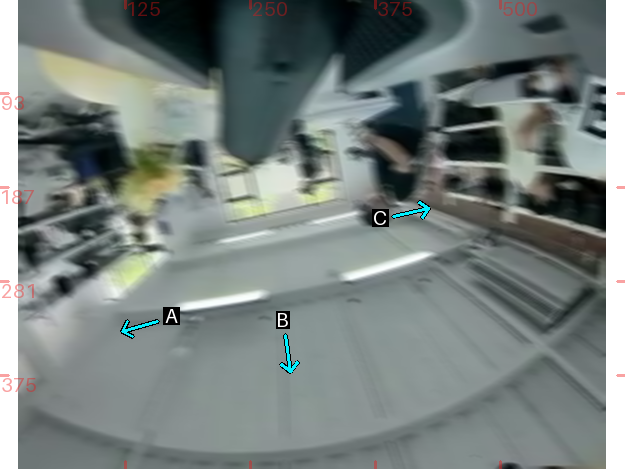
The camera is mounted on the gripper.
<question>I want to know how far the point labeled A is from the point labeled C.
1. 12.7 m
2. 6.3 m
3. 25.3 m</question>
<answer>2. 6.3 m</answer>
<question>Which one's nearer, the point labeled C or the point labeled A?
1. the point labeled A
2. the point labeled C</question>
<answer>1. the point labeled A</answer>
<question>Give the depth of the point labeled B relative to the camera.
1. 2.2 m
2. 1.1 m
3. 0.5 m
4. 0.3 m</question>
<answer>1. 2.2 m</answer>
